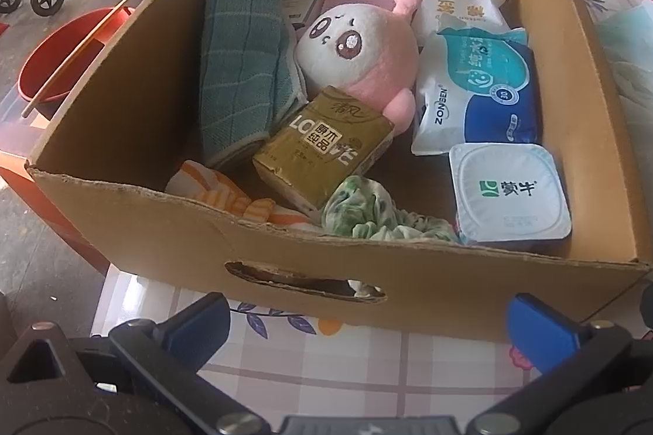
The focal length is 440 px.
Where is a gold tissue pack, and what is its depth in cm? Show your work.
Position in the image: (321, 147)
Edges: (280, 194), (367, 104)
Size in pixels = sqrt((367 - 280)^2 + (194 - 104)^2) = 125 px
True size ≈ 7.9 cm
Distance from the camera = focal length * true size / size in pixels = 440 * 7.9 / 125 = 27.8 cm
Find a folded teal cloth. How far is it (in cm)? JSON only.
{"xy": [242, 65], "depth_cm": 31.1}
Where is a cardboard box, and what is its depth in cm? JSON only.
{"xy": [272, 253], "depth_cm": 18.0}
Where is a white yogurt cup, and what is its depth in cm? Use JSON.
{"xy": [509, 191], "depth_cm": 23.1}
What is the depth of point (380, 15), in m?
0.289
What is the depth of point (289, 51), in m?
0.320
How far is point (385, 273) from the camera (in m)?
0.182
